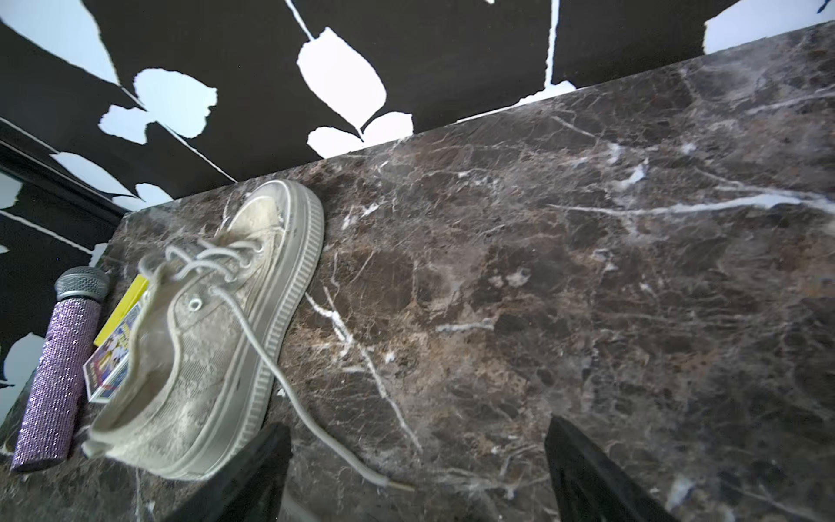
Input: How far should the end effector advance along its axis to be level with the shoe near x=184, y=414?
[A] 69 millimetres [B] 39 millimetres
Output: [A] 69 millimetres
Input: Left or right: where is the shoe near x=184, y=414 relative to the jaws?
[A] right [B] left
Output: [B] left
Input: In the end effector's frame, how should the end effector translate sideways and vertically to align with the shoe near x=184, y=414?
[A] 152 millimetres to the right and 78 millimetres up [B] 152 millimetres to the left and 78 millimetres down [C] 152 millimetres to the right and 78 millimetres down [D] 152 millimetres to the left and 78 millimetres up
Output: [B] 152 millimetres to the left and 78 millimetres down
